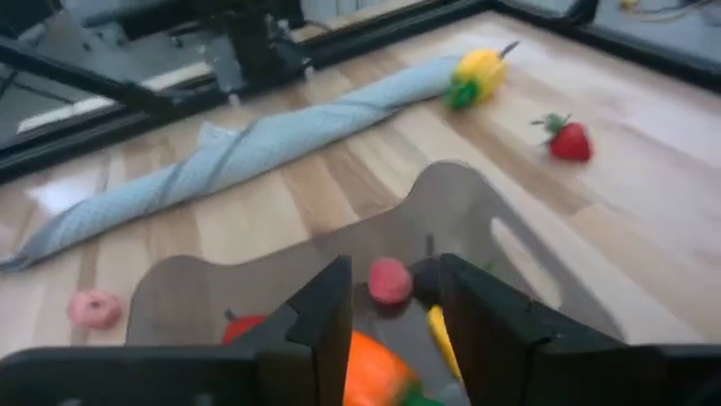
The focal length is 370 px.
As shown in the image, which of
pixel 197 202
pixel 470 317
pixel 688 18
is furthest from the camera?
pixel 688 18

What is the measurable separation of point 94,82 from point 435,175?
41.6 centimetres

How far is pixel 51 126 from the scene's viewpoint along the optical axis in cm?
47.7

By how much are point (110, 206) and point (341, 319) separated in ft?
1.111

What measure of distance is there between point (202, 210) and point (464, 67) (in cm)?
29.9

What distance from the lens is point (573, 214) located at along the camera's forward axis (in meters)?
0.274

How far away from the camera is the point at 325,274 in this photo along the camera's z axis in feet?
0.294

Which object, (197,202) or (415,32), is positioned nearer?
(197,202)

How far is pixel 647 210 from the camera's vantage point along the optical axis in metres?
0.267

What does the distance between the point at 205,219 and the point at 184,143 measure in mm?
145

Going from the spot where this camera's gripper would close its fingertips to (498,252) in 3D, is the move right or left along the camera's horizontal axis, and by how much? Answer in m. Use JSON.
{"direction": "right", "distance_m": 0.071}

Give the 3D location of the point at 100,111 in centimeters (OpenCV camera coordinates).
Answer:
(-35.0, -12.6, 48.6)

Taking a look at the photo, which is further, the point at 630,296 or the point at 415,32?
the point at 415,32

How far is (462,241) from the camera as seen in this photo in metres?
0.242

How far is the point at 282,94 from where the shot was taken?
47.8 cm

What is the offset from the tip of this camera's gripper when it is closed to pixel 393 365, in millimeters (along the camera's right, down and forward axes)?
(5, 60, 69)

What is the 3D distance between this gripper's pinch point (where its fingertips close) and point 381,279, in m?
0.131

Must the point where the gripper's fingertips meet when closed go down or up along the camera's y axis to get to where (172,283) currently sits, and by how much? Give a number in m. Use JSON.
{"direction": "down", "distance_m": 0.023}

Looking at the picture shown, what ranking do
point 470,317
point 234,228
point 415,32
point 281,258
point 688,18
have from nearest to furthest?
point 470,317 < point 281,258 < point 234,228 < point 415,32 < point 688,18

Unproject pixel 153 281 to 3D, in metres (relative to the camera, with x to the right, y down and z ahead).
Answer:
(-0.108, 0.040, 0.189)

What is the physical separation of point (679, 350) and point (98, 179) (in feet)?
1.626

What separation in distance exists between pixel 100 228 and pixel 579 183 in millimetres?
420

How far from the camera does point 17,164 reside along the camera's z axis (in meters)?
0.433

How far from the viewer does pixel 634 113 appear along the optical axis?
34.5 centimetres

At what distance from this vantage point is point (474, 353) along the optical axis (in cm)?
8.1

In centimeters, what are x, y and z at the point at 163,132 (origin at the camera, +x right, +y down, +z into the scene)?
(-24.9, -9.2, 45.7)

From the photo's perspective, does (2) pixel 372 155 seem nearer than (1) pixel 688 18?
Yes
